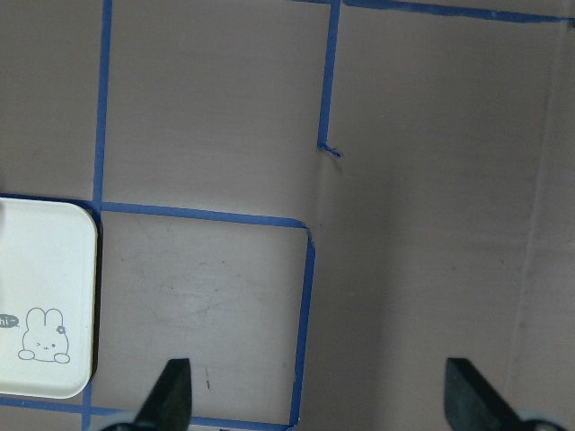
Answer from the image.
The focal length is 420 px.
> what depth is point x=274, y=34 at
0.443 metres
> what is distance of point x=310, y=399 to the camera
0.480 metres
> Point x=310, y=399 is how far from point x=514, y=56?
0.440 metres
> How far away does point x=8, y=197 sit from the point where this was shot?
0.461 metres
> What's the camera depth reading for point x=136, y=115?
0.452 metres
